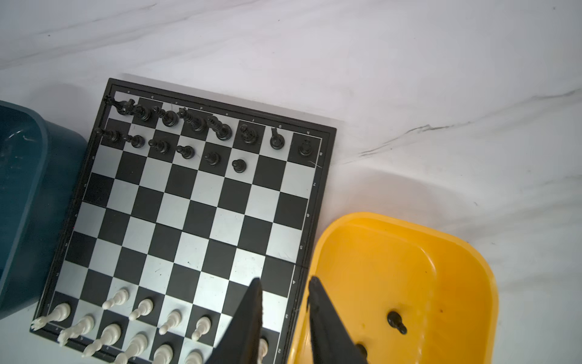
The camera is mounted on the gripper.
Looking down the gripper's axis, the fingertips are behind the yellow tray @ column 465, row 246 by 0.072 meters.
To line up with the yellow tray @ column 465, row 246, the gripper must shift right.
